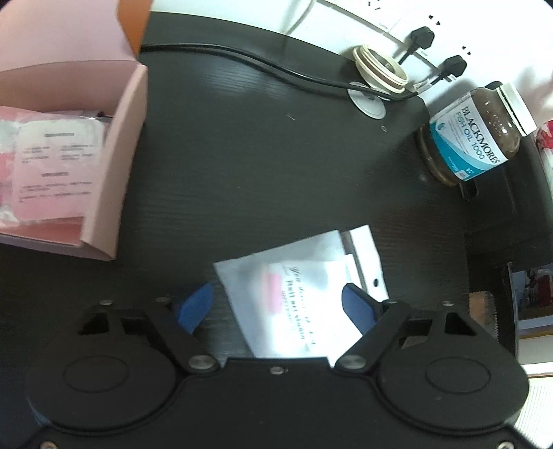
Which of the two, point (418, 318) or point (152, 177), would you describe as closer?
point (418, 318)

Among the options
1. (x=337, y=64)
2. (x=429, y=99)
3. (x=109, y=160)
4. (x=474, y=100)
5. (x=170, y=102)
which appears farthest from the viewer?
(x=429, y=99)

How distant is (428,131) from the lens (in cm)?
27.9

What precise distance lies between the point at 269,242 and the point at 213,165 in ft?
0.229

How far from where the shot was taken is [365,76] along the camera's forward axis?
0.945 ft

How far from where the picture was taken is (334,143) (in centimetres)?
23.7

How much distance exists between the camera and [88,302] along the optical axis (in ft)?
0.409

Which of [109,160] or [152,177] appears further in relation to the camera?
[152,177]

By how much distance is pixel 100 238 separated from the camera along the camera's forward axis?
0.343ft

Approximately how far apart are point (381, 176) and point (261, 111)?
13.7cm

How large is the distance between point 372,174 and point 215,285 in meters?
0.184

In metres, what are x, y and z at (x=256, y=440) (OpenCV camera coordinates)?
(-0.004, 0.041, 0.037)

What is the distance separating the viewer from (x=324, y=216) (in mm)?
208

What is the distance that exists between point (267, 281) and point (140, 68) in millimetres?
161

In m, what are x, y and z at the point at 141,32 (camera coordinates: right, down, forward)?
(-0.079, -0.112, 0.103)

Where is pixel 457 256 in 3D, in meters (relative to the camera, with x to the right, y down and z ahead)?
(0.237, 0.041, 0.279)

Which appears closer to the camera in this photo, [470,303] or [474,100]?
[474,100]

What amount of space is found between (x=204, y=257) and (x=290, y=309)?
0.067 meters

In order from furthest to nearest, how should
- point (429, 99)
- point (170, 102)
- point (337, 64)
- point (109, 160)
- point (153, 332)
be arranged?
1. point (429, 99)
2. point (337, 64)
3. point (170, 102)
4. point (109, 160)
5. point (153, 332)

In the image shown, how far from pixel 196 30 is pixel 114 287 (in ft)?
0.886

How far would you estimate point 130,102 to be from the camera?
0.112 meters

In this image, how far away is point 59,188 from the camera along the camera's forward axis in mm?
113

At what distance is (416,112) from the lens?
334 mm
